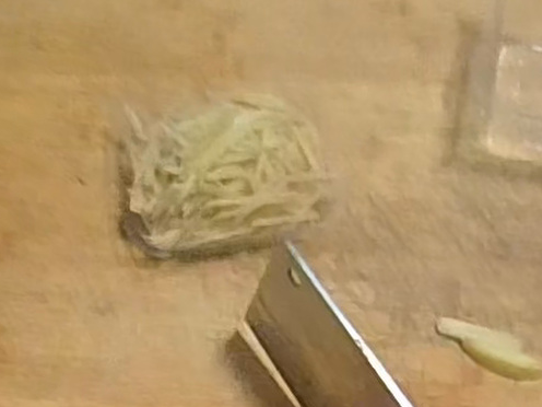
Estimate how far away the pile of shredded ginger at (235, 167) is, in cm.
51.7
